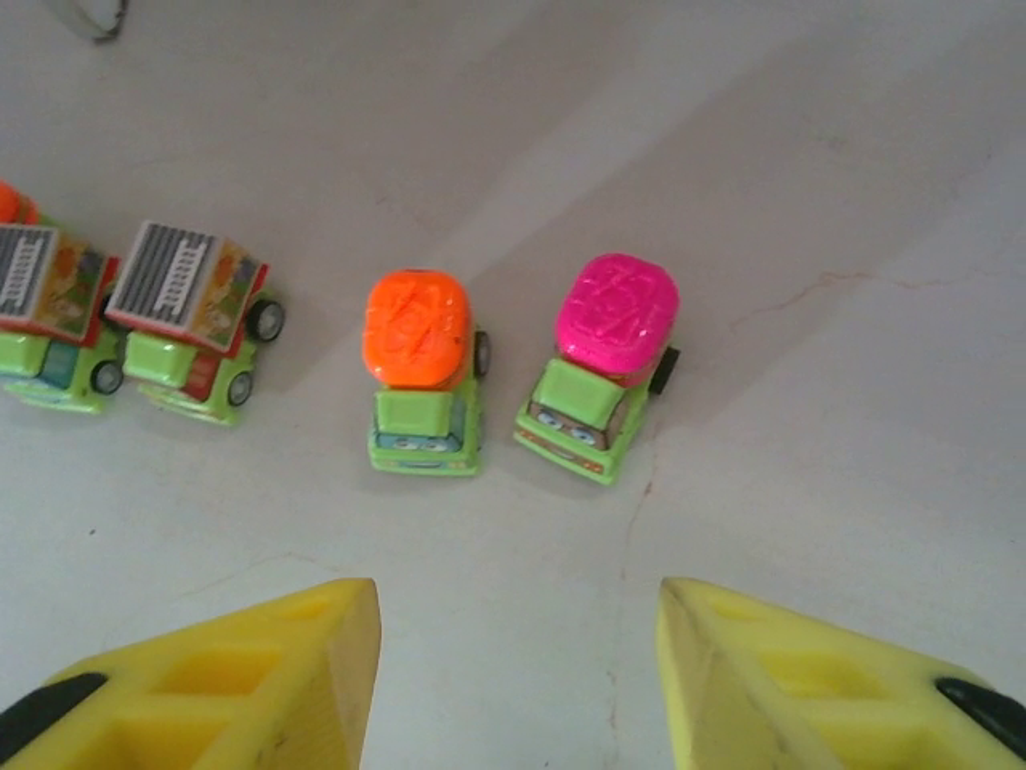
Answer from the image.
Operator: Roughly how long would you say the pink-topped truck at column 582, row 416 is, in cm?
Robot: around 5.4 centimeters
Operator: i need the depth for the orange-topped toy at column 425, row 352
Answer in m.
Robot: That's 0.149 meters.
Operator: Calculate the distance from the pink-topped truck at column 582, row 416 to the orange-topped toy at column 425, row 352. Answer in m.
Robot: About 0.040 meters apart.
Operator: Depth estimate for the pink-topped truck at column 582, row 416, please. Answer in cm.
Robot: I'd estimate 14.5 centimeters.
